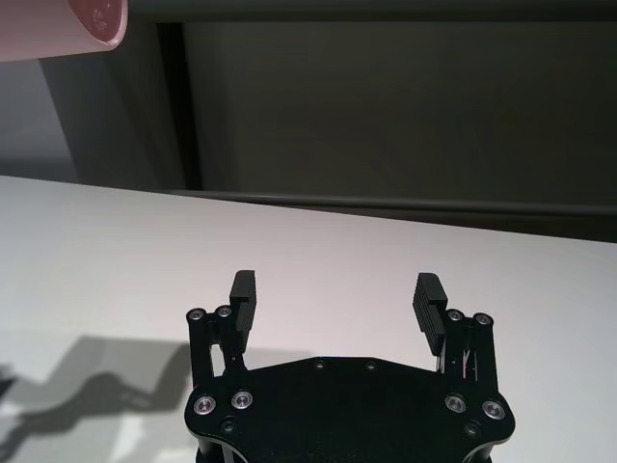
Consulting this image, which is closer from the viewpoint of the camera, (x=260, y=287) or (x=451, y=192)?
(x=260, y=287)

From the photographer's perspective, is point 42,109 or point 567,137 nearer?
point 42,109

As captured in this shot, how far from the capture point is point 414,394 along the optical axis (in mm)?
107

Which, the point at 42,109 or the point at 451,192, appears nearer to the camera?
the point at 42,109

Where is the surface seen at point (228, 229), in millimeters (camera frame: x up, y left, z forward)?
(8, 95, 437)

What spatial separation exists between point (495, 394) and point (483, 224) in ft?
2.605

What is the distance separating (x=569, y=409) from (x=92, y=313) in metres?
0.358

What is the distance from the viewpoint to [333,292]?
339mm

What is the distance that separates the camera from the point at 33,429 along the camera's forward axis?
22.8 cm

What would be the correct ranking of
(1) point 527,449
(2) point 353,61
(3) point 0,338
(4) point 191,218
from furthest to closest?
(2) point 353,61 → (4) point 191,218 → (3) point 0,338 → (1) point 527,449

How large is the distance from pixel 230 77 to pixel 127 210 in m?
0.500

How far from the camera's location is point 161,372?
26.3 centimetres

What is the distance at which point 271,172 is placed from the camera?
3.158 ft

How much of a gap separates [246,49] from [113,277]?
2.104 feet

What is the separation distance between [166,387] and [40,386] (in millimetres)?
86

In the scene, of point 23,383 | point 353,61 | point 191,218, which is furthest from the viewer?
point 353,61

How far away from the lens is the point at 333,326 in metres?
0.303

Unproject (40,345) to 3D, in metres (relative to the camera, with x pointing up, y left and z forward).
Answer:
(-0.083, 0.204, 0.285)

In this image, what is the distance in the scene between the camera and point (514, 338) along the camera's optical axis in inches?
11.39

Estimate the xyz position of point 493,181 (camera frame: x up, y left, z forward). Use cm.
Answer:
(13.0, -44.1, 91.4)

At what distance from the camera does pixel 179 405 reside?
241mm

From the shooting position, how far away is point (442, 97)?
0.828m

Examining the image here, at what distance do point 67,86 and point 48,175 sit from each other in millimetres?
148
